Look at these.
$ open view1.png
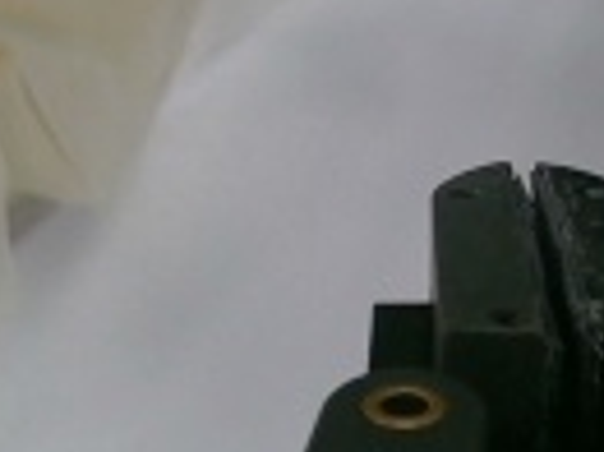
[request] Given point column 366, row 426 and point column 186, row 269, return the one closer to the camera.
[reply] Point column 366, row 426.
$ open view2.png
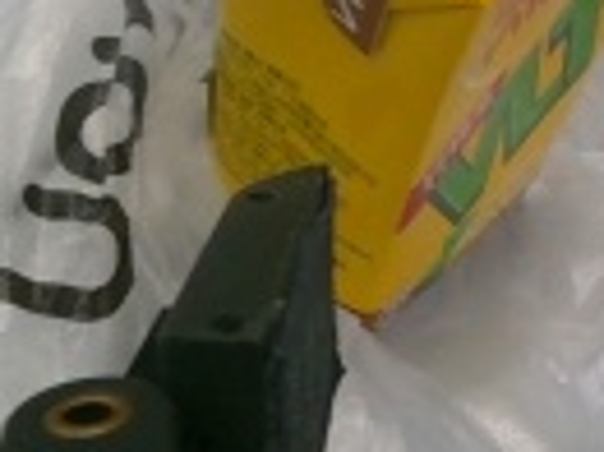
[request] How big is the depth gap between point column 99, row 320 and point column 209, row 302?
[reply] 0.104 metres.
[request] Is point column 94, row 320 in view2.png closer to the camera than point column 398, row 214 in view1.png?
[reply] Yes.
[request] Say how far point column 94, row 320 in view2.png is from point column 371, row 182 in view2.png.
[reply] 0.062 metres.
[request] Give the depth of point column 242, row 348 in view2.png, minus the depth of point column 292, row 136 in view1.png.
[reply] -0.293 metres.
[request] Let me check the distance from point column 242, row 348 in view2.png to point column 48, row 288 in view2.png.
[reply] 0.122 metres.
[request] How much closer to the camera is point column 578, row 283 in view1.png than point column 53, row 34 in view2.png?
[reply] 0.126 metres.
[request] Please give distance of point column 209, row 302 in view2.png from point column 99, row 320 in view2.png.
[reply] 0.109 metres.
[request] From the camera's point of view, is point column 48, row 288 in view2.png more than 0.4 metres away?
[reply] No.
